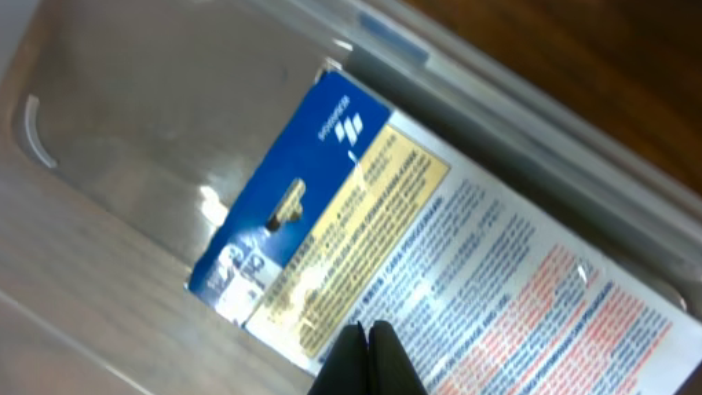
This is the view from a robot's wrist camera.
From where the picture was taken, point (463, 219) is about 6.2 inches away.
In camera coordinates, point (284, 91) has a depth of 7.4 inches.
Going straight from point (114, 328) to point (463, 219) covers 6.6 inches.
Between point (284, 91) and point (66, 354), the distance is 6.4 inches.
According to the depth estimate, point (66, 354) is 8.5 inches from the camera.
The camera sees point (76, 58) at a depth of 7.7 inches.
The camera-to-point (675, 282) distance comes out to 7.1 inches.
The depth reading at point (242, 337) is 8.1 inches.
